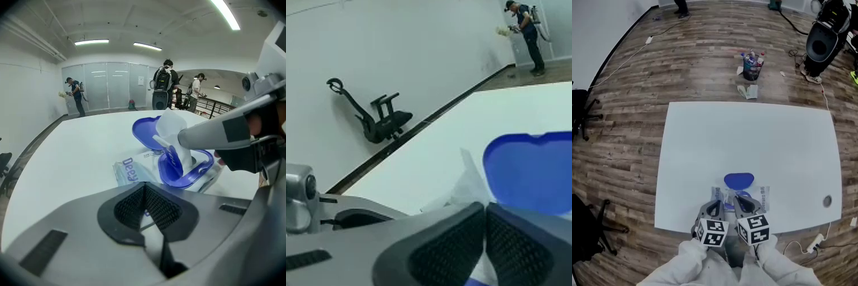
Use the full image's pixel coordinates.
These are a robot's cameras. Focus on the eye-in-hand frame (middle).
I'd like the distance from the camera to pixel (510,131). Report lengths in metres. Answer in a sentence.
The distance between the lens and pixel (510,131) is 0.284 m.
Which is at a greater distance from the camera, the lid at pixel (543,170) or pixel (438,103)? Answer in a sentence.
Of the lid at pixel (543,170) and pixel (438,103), the more distant from the viewpoint is pixel (438,103).
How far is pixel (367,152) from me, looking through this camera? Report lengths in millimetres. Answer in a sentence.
The estimated depth of pixel (367,152) from the camera is 2417 mm.
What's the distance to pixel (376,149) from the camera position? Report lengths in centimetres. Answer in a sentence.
Pixel (376,149) lies at roughly 248.0 cm from the camera.
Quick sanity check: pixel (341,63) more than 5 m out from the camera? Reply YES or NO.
NO
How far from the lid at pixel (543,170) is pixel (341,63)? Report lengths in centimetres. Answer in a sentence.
Pixel (341,63) and the lid at pixel (543,170) are 257.1 cm apart.
